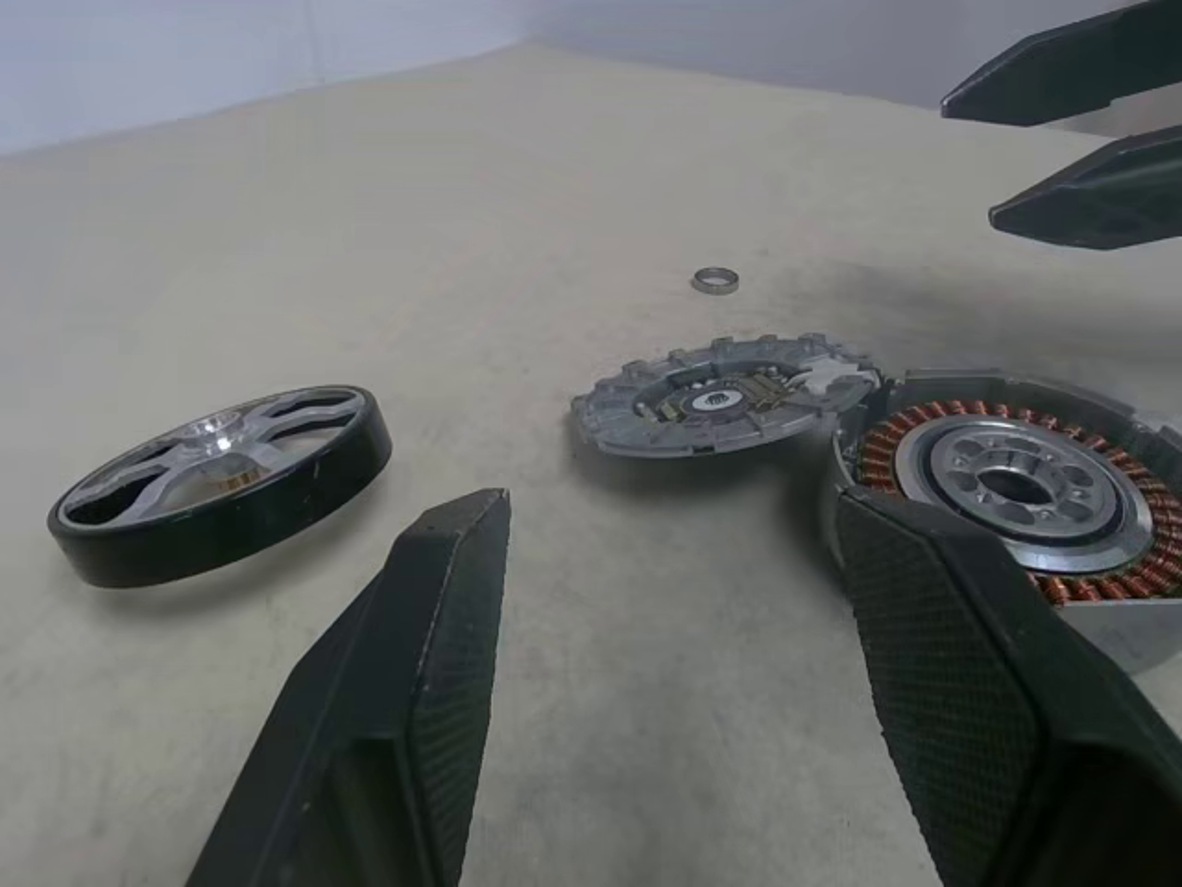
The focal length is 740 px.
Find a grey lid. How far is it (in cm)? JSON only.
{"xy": [732, 396], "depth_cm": 22.5}
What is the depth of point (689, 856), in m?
0.131
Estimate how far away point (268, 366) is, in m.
0.283
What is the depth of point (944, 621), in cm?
7.2
